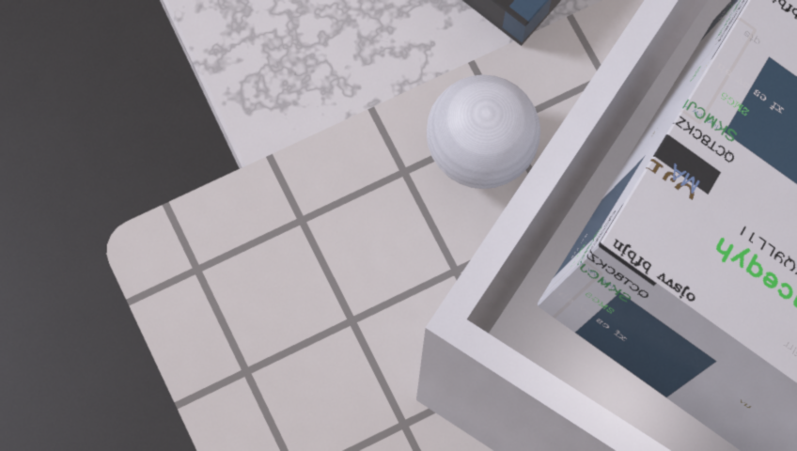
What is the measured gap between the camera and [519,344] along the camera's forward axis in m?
0.873

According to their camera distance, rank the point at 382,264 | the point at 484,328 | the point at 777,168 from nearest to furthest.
the point at 777,168 → the point at 484,328 → the point at 382,264

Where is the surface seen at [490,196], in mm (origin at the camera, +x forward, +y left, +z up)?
(896, -47, 15)

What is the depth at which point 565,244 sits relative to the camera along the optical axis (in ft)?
2.909

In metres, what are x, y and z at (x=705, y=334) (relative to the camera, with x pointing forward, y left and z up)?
(0.660, -0.115, -0.041)

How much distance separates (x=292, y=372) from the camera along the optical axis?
871 mm

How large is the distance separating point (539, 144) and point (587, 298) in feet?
0.759

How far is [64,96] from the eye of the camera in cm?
182.1

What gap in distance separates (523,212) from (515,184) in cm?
18.2

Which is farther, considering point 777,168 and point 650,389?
point 650,389

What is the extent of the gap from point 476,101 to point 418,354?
130 millimetres

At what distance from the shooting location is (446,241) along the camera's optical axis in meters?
0.890

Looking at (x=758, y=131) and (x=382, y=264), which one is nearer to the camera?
(x=758, y=131)

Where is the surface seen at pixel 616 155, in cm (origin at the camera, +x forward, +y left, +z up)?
(90.0, -11.2, 3.6)

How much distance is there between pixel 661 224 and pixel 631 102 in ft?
0.629

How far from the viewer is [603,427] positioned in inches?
27.32

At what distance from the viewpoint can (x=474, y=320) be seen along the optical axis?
2.444 ft

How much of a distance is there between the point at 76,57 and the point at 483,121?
1063 millimetres

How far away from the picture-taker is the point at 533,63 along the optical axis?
916 mm

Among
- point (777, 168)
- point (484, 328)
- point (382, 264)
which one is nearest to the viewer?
point (777, 168)

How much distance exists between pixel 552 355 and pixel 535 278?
4.0 cm

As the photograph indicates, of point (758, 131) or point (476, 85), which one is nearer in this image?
point (758, 131)

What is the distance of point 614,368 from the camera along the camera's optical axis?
0.870 metres
